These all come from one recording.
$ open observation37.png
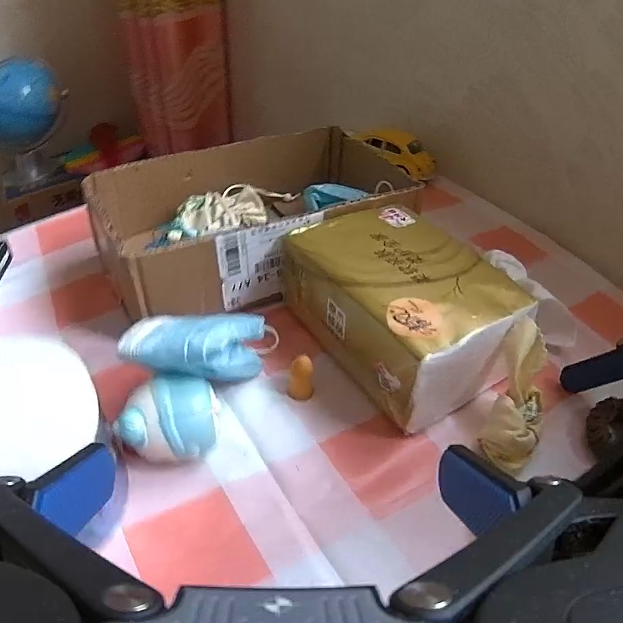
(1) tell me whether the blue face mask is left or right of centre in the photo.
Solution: Left
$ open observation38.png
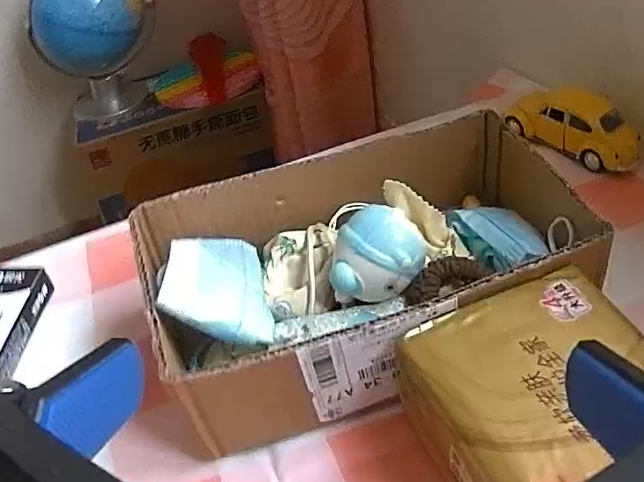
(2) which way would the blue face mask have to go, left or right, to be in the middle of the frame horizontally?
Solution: Left
